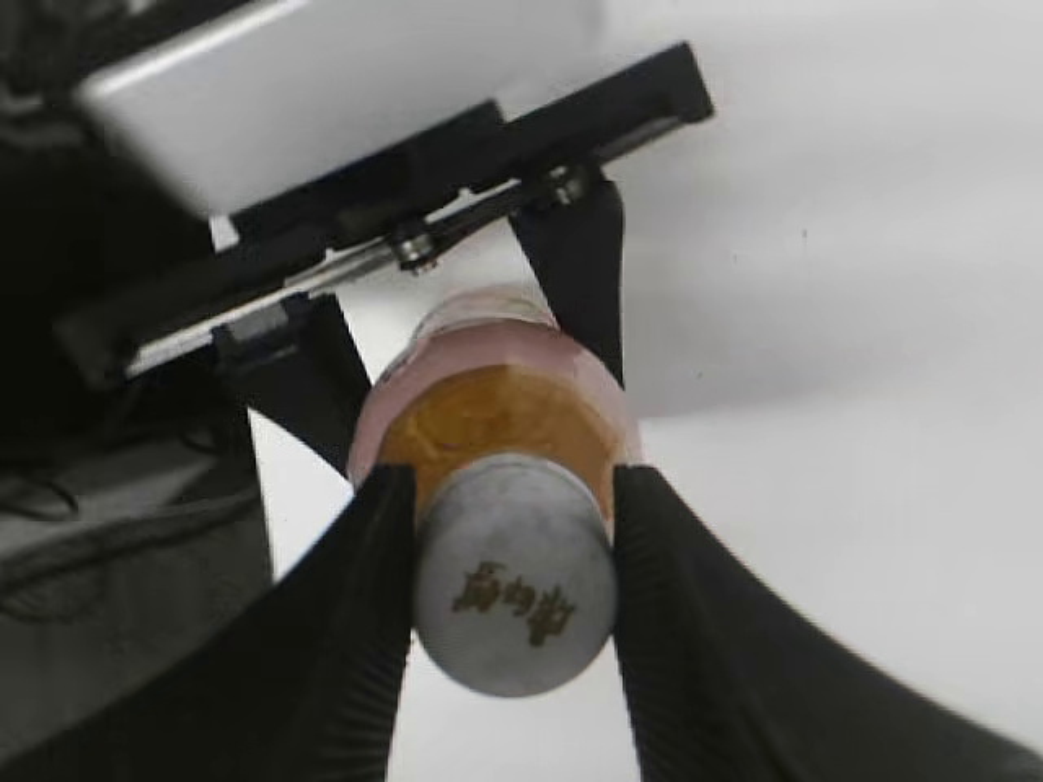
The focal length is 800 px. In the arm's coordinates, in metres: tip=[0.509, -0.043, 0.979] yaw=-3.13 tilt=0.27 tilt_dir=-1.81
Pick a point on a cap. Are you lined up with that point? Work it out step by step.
Cap: pixel (514, 571)
Going straight down, the gripper lands at: (517, 529)
Gap right in the picture ≈ -0.002 m
Gap up in the picture ≈ 0.001 m
Picture right, in the arm's axes = (cos(yaw), sin(yaw)) = (cos(-3.13), sin(-3.13)) = (-1.000, -0.012)
Picture up, in the arm's axes = (-sin(yaw), cos(yaw)) = (0.012, -1.000)
Move = gap right × picture right + gap up × picture up = -0.002 × (-1.000, -0.012) + 0.001 × (0.012, -1.000) = (0.002, -0.001) m
Target = tip + move = (0.509, -0.043) + (0.002, -0.001) = (0.511, -0.044) m
Length of the move = √(0.002² + (-0.001)²) = 0.002 m
Lined up (within 0.02 m)? 0.002 < 0.02, so yes
